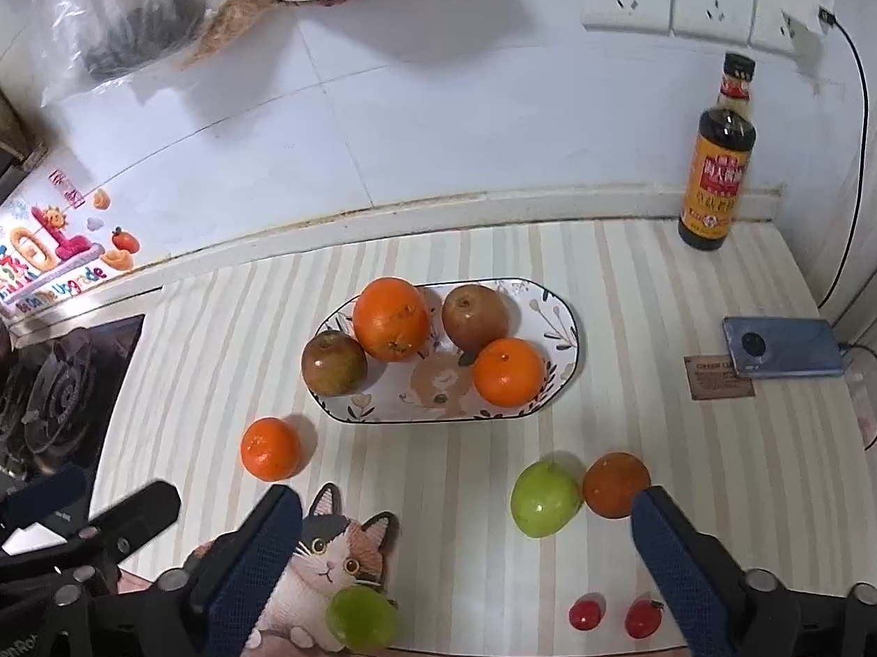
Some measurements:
To crop this photo so the green apple stays in but the sauce bottle seen at (x=719, y=169) is cut off, which side should I trim from, left or right? Right
Wiping the photo from its right edge toward its left edge, which gets reached sooner, the sauce bottle seen at (x=719, y=169) or the green apple? The sauce bottle
Scanning this photo from top to bottom, which do you reach first, the green apple or the sauce bottle seen at (x=719, y=169)? The sauce bottle
